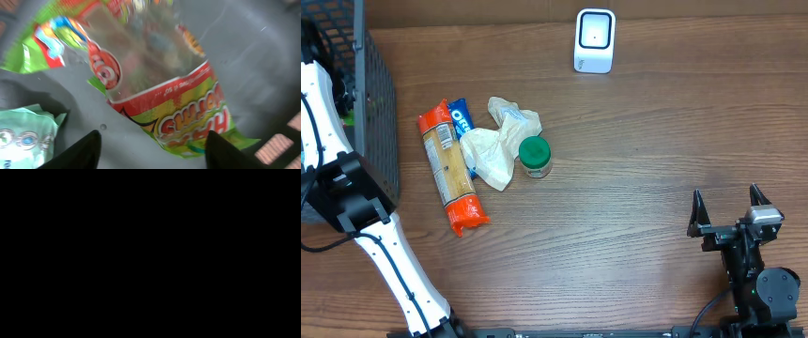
**Question:** From the wrist camera view, how far is the mint-green packet at (21, 136) from the fingertips? Use m. Tell me briefly.
**Answer:** I estimate 0.106 meters.

